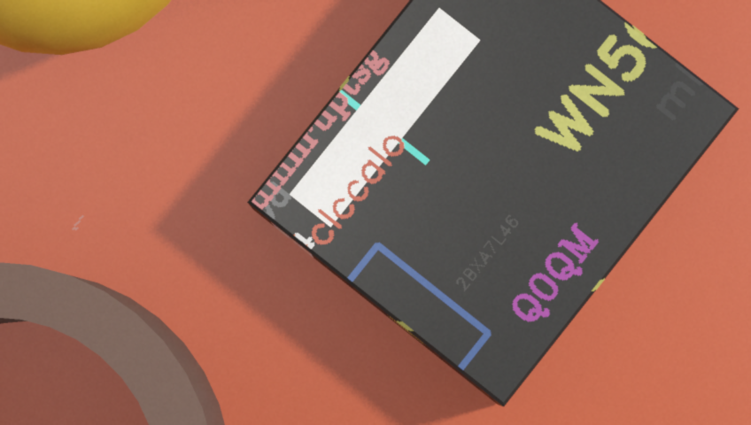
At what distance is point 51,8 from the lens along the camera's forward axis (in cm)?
45.4

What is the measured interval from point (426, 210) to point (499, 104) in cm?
3.0

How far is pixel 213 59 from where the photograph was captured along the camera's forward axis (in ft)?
1.666

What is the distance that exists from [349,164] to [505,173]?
0.121 feet

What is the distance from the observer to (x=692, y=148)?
47.9cm

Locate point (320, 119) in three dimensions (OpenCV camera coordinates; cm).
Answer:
(-1.3, -2.2, 47.9)

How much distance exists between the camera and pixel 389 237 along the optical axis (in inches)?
18.79

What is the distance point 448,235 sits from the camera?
477mm

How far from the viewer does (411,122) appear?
47.9 centimetres

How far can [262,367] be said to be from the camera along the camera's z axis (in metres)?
0.502

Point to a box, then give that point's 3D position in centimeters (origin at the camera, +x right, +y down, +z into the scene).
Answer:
(492,172), at (2.8, -1.0, 47.8)

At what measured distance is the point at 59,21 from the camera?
1.503ft

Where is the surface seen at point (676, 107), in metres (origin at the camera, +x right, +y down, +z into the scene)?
(0.071, -0.025, 0.479)

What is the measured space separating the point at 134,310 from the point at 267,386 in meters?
0.053

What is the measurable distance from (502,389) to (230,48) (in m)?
0.111
